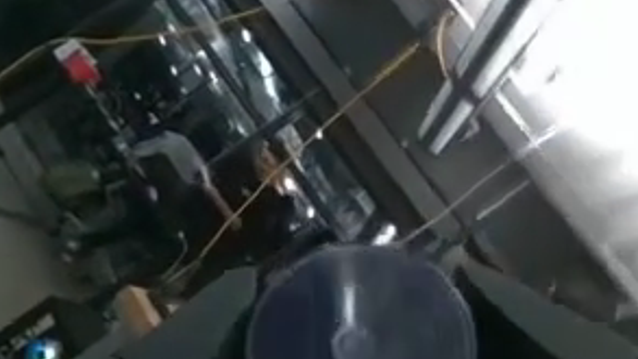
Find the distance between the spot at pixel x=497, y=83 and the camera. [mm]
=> 3297 mm, roughly.
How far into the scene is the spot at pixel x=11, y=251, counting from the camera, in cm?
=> Looks like 388.1 cm.
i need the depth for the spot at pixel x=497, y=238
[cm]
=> Approximately 497.9 cm.
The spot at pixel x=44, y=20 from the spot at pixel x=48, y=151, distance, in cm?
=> The distance is about 90.0 cm.
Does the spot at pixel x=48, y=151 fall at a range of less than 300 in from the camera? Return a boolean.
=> true
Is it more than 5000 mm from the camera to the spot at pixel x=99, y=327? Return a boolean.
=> false
